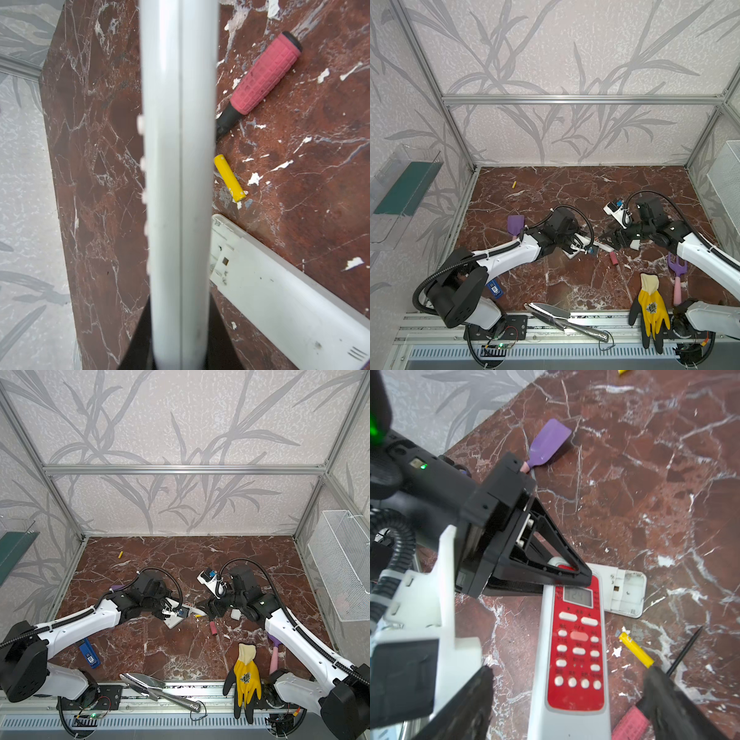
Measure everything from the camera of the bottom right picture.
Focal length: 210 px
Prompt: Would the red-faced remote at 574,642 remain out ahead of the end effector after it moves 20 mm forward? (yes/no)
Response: Yes

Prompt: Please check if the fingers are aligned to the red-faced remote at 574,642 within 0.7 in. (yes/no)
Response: No

